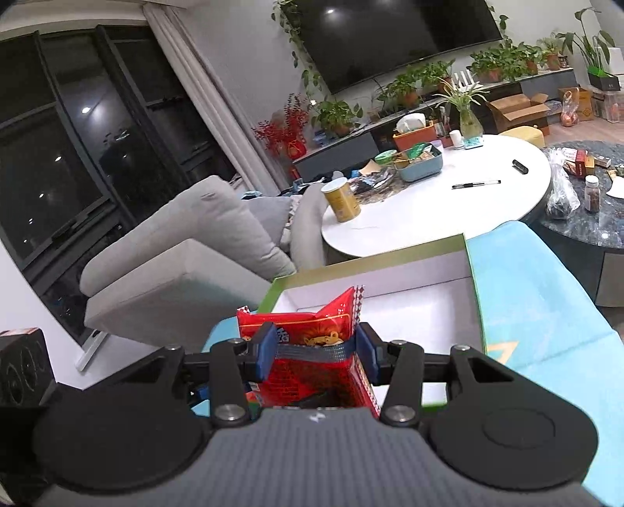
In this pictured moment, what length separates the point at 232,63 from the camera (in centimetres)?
199.3

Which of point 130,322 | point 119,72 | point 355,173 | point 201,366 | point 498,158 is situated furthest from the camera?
point 119,72

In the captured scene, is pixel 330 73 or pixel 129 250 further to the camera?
pixel 330 73

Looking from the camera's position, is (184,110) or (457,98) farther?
(184,110)

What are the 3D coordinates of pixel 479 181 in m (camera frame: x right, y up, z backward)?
(0.449, 0.212, -0.681)

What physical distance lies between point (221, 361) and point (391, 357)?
2.25 inches

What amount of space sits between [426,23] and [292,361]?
251.2cm

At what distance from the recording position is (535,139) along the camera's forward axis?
110.8 cm

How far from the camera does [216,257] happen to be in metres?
0.521

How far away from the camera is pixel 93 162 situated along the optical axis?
1080mm

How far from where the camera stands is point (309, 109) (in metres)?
2.125

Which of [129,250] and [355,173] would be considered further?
[355,173]

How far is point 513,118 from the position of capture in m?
1.402

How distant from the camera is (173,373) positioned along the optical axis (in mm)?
70

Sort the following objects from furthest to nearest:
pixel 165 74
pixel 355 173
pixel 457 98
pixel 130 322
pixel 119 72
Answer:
pixel 165 74 → pixel 119 72 → pixel 355 173 → pixel 457 98 → pixel 130 322

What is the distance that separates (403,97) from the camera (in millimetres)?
1873

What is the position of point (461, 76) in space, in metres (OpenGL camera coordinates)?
(1.156, 1.450, -1.749)

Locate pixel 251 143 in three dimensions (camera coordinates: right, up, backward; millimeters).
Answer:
(-527, 953, -2220)

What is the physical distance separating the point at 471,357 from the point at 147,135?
80.42 inches

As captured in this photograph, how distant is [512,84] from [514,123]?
53.7cm

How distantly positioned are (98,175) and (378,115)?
78.41 inches

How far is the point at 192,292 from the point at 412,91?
211.2 cm

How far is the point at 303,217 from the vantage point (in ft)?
2.839
